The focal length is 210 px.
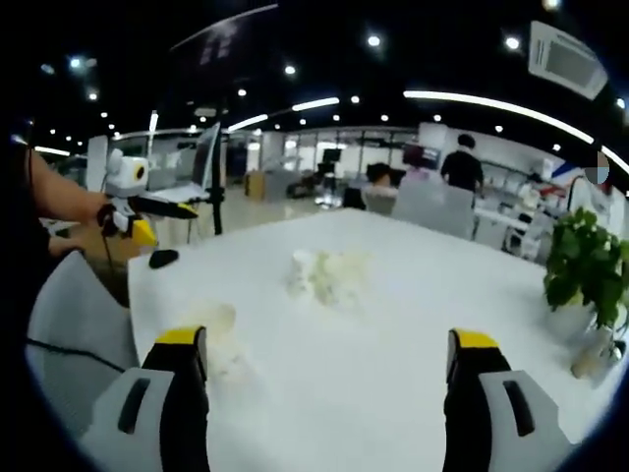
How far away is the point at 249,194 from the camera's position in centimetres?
540.2

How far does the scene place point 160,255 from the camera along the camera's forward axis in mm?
442

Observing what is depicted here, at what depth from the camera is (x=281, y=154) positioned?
550.8cm

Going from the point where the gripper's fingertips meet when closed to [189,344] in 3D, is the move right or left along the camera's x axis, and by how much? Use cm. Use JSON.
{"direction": "left", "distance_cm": 7.7}

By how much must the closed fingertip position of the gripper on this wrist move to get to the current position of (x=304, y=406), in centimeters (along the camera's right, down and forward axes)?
(-3.6, 14.0, 5.8)

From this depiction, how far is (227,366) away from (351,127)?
625.7cm

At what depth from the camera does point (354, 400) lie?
0.647ft

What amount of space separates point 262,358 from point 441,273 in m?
0.519

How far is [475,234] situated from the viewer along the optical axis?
2179 mm

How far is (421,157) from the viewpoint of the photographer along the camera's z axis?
264.4cm

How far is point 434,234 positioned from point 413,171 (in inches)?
87.30

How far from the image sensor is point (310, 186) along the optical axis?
18.895 ft

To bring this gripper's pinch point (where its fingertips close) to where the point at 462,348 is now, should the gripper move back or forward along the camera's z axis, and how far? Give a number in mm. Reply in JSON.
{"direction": "back", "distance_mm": 55}

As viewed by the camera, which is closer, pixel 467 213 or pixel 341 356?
pixel 341 356

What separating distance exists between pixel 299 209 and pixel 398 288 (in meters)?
4.472

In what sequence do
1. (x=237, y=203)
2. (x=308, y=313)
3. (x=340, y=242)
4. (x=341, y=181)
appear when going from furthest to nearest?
1. (x=341, y=181)
2. (x=237, y=203)
3. (x=340, y=242)
4. (x=308, y=313)

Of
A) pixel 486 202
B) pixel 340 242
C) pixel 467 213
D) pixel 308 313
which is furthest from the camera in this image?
pixel 486 202

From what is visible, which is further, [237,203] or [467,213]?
[237,203]

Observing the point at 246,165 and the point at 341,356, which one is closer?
the point at 341,356

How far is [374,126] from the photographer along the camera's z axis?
5216 mm

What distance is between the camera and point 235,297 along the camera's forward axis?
1.228ft

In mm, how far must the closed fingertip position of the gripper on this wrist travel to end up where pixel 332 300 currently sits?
252

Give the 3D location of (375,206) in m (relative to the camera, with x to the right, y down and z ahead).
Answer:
(0.516, -0.327, 2.052)

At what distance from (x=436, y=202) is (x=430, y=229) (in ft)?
0.517

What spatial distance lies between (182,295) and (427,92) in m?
3.913

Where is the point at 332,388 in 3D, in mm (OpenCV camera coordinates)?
(10, 188, 214)

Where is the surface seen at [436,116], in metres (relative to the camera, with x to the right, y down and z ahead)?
(2.535, -2.782, 3.628)
